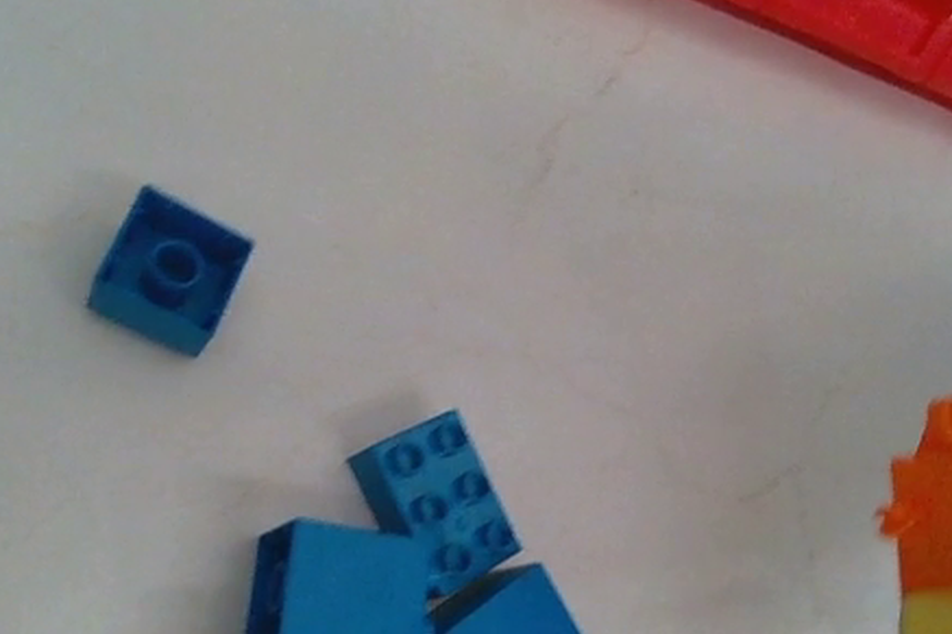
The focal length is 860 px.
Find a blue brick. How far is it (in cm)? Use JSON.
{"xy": [173, 266], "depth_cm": 22.8}
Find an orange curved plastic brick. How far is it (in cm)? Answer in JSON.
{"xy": [948, 517], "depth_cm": 23.4}
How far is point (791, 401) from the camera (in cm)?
36.7
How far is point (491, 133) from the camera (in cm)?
31.5
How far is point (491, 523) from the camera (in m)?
0.252
